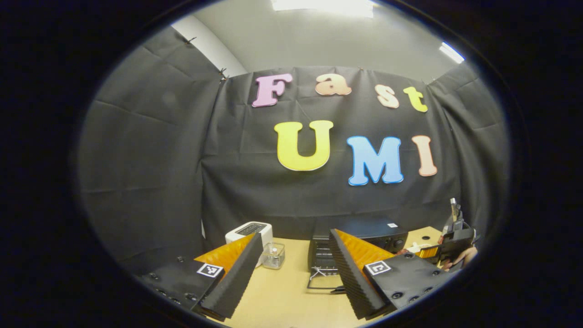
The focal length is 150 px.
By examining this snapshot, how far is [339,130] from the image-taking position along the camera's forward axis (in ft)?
2.71

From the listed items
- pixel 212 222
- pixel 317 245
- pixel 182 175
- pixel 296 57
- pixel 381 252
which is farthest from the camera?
pixel 296 57

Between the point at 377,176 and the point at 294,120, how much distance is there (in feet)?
2.08

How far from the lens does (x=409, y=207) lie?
657mm

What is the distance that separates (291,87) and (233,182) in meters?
0.86

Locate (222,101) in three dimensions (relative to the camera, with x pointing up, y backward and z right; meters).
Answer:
(0.595, -0.977, -0.564)

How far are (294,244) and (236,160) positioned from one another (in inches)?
26.15

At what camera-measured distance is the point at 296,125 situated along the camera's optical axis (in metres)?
0.86

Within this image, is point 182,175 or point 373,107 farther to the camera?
point 373,107

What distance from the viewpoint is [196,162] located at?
2.552 ft

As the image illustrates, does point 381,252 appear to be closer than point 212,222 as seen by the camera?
Yes

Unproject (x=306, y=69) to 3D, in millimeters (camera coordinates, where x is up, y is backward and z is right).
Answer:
(934, -968, 120)

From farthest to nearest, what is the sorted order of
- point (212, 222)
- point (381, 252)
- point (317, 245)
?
point (212, 222), point (317, 245), point (381, 252)

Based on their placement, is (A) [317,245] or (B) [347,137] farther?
(B) [347,137]

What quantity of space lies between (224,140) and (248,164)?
0.927 ft

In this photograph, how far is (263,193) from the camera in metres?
0.81

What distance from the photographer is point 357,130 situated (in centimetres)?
81.0

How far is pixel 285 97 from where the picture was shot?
924 millimetres

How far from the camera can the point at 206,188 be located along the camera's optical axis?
2.677 ft

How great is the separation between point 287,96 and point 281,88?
0.12m

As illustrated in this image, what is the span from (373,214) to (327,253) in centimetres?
39.0

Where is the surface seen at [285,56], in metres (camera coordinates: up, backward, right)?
(2.125, -1.805, -0.115)

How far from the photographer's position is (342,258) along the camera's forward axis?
0.09 metres
